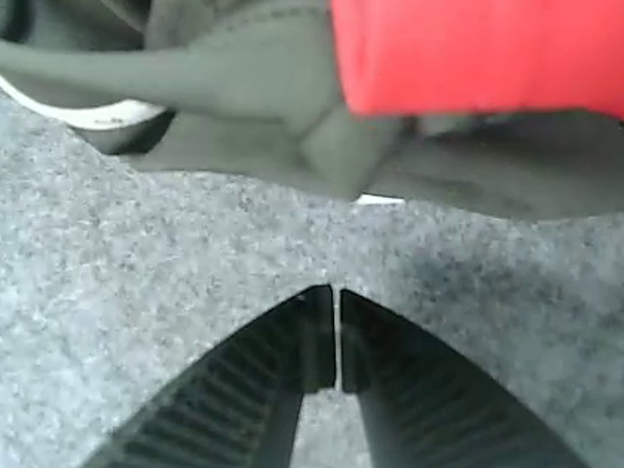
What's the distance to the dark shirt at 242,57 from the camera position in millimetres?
Depth: 73 millimetres.
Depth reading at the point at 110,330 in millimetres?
About 167 millimetres.
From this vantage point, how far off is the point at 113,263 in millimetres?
Depth: 167 millimetres.
